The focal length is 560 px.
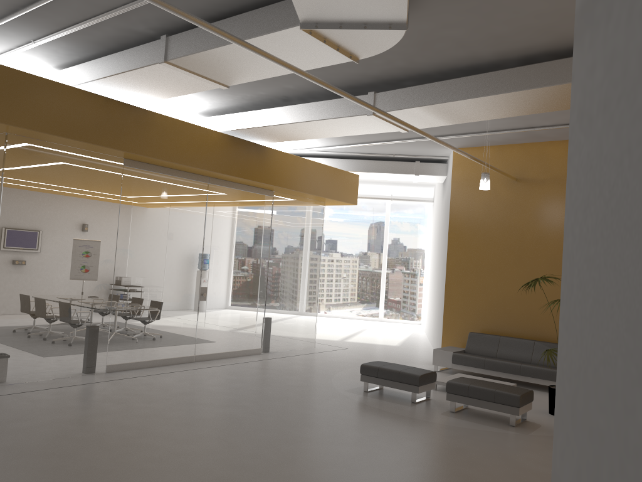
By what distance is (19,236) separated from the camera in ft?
24.2

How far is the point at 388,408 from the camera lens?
7.46 m

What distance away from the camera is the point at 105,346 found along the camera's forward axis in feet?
27.6

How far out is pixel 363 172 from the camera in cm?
1322

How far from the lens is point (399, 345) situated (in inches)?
544

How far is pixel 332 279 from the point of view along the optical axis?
20026 millimetres

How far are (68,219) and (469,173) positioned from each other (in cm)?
764

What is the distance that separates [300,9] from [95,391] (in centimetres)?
541

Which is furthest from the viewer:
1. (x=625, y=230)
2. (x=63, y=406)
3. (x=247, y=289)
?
(x=247, y=289)

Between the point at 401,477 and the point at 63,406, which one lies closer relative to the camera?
the point at 401,477

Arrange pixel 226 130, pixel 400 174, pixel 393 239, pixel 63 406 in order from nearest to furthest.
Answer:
pixel 63 406
pixel 226 130
pixel 400 174
pixel 393 239

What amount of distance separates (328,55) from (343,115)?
2129mm

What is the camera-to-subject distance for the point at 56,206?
305 inches

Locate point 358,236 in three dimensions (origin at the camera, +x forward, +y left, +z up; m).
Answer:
(19.98, -1.36, 0.15)

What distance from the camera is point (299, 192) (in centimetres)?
1120

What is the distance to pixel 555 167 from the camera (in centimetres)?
1045

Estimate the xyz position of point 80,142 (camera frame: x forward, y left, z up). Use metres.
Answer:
(7.56, 3.27, 1.33)

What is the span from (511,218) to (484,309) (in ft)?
6.15

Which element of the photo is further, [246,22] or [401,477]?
[246,22]

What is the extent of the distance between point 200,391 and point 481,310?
5.99 meters

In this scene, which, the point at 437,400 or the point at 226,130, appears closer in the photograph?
the point at 437,400

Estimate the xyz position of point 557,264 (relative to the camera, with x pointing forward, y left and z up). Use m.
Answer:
(10.29, -4.38, -0.44)

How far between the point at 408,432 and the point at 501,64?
461 centimetres
